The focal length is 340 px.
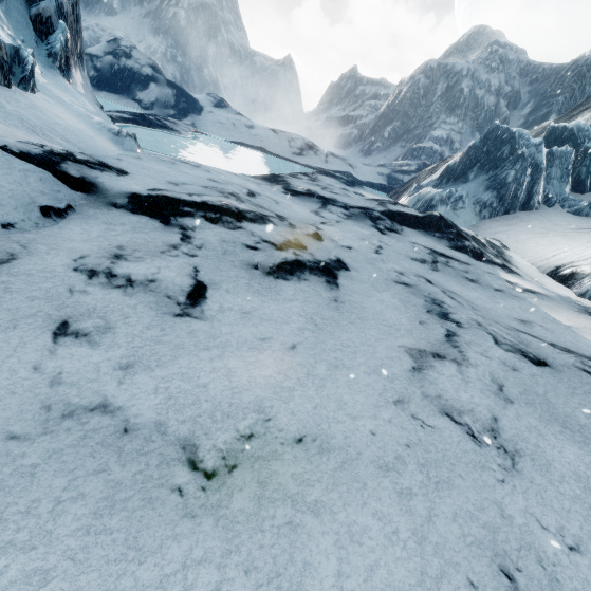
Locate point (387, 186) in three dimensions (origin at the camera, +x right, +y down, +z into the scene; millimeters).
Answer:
(10417, -12422, 38847)

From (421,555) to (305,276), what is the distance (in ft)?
14.8

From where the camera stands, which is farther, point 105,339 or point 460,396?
point 460,396

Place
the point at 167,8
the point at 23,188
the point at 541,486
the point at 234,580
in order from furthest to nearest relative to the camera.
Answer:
1. the point at 167,8
2. the point at 23,188
3. the point at 541,486
4. the point at 234,580

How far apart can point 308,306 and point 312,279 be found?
105 cm

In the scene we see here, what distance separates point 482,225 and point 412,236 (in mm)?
11765

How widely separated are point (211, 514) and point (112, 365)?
158 cm

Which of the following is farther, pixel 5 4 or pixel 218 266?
pixel 5 4

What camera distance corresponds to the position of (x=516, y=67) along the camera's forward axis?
216ft

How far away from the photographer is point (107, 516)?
6.77 feet

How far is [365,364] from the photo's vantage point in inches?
176

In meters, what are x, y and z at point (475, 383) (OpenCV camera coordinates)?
(2.46, 1.21, 4.74)

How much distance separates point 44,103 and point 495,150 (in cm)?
2696

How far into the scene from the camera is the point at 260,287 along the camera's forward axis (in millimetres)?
5363

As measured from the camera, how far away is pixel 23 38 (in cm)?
1189

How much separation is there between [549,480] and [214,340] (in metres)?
3.78

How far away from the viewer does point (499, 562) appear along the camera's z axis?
2618mm

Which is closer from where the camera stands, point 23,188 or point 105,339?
point 105,339

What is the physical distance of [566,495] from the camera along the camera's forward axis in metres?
3.44

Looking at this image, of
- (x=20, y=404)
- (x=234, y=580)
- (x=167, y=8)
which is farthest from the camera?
(x=167, y=8)

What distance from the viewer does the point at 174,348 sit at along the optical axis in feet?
11.4

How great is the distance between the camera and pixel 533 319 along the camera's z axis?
8958 millimetres

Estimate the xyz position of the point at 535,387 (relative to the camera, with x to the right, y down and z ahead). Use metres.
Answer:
(3.60, 1.38, 5.22)
